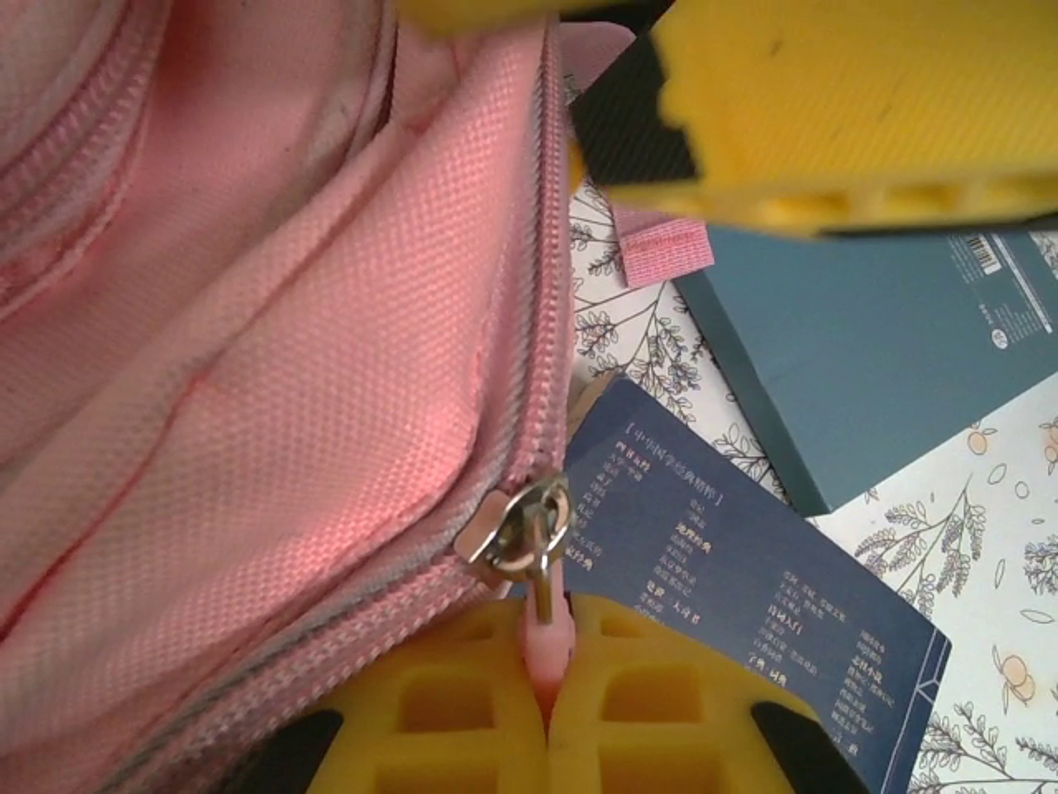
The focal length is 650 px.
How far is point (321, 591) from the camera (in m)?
0.064
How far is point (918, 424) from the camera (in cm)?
19.8
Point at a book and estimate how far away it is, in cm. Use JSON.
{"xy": [862, 351], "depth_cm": 20.2}
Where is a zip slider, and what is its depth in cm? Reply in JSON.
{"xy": [516, 546], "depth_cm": 6.9}
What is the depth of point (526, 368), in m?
0.075
